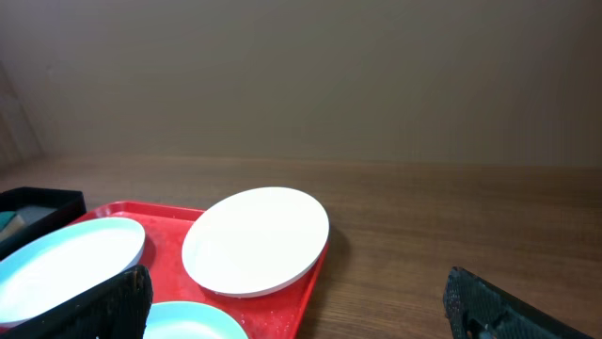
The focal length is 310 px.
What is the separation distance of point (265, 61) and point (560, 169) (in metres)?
0.56

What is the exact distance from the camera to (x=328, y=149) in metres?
0.64

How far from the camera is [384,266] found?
354 mm

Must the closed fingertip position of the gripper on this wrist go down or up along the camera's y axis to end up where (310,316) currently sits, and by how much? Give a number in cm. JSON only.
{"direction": "down", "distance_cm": 11.2}

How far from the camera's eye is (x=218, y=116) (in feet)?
2.22

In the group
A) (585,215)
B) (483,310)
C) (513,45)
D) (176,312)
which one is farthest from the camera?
(513,45)

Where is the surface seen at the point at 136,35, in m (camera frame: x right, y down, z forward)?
(-0.345, -0.284, 0.646)

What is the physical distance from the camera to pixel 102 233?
45.6cm

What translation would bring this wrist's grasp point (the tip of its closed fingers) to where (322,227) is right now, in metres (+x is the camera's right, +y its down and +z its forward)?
(0.029, 0.038, 0.280)

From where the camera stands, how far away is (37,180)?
27.46 inches

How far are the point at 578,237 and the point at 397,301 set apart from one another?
0.823ft

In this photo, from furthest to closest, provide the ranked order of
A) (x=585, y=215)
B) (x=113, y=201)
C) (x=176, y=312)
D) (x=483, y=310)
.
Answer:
(x=113, y=201) → (x=585, y=215) → (x=176, y=312) → (x=483, y=310)

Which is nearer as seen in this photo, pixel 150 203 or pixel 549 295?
pixel 549 295

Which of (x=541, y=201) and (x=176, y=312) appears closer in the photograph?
(x=176, y=312)

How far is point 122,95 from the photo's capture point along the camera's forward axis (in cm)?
72.6

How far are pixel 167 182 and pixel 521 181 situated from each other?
2.108 ft

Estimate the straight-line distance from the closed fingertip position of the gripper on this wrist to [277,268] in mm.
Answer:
270

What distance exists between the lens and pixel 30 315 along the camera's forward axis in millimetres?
328

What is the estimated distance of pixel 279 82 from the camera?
60.4cm

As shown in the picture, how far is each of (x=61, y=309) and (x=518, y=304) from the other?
0.10m

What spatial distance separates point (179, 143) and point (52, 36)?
38.1 centimetres

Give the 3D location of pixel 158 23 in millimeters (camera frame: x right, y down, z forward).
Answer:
(-287, -297, 621)

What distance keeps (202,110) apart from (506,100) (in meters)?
0.59

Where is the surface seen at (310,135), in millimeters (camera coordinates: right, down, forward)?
(26, -69, 634)

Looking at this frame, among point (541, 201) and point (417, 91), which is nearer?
point (541, 201)

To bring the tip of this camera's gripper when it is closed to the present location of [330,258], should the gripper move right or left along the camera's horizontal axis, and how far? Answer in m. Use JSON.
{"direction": "right", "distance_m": 0.040}

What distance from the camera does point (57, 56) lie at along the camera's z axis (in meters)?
0.73
